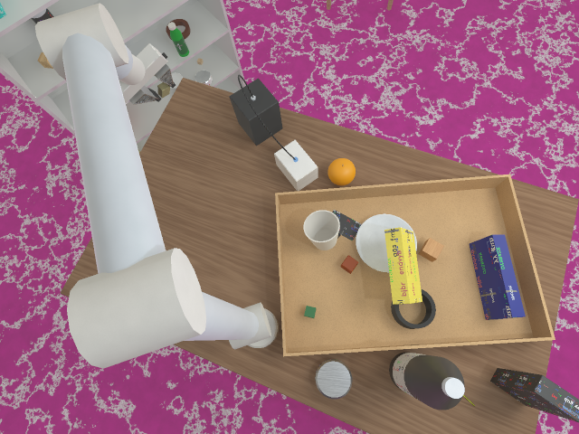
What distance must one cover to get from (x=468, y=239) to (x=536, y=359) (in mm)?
314

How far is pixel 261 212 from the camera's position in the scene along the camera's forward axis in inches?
40.52

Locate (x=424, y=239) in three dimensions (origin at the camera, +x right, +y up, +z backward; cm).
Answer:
(35.6, -5.8, -97.3)

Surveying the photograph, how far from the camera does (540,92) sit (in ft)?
6.80

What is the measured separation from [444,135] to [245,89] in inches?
55.89

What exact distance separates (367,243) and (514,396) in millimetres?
471

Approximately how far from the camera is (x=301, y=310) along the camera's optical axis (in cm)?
93.7

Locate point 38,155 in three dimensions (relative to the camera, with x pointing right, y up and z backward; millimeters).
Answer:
(-1466, 356, -2159)

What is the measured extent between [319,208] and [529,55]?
1.96m

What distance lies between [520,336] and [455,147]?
1.34 m

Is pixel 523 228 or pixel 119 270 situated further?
pixel 523 228

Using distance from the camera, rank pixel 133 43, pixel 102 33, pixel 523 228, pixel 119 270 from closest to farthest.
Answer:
pixel 119 270
pixel 102 33
pixel 523 228
pixel 133 43

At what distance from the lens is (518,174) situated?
6.333ft

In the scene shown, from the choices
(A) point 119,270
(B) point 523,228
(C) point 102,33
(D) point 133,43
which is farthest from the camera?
(D) point 133,43

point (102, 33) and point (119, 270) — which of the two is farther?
point (102, 33)

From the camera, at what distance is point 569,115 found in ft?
6.62

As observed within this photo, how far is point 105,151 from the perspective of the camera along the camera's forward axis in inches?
13.64

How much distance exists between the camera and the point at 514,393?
809 millimetres

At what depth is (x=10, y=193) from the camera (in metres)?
2.10

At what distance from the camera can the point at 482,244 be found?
2.968ft

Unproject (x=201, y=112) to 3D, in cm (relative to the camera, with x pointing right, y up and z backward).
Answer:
(-27.3, 32.4, -114.6)

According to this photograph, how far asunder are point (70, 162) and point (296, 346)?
1881 mm
